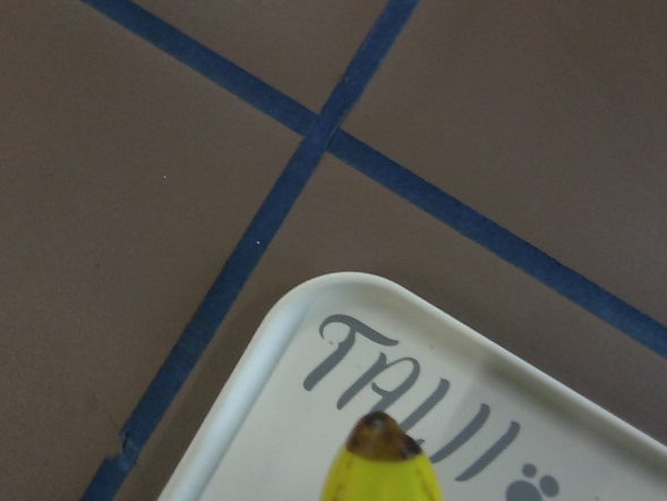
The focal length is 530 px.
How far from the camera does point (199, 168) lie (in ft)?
0.638

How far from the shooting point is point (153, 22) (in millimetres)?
199

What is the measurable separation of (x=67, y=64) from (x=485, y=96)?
0.512 ft

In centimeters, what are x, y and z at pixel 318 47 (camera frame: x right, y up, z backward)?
(-0.5, 7.5, -19.7)

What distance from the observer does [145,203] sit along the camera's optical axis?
0.194 meters

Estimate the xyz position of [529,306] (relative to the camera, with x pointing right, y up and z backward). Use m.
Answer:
(0.070, -0.020, -0.188)

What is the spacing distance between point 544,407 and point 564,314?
0.110 feet

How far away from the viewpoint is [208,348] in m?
0.189

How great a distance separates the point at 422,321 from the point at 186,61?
0.129 metres

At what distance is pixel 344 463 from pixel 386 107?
0.414 feet

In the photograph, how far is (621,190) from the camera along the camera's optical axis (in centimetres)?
19.1

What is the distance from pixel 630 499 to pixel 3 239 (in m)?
0.241

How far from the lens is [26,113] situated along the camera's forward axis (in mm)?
197

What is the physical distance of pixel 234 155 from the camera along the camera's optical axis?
0.194 m

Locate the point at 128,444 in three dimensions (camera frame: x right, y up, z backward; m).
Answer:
(-0.073, -0.069, -0.187)

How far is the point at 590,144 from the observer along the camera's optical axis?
19.2cm

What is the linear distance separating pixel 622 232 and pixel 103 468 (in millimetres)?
204

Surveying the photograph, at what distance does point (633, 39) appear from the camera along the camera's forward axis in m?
0.195
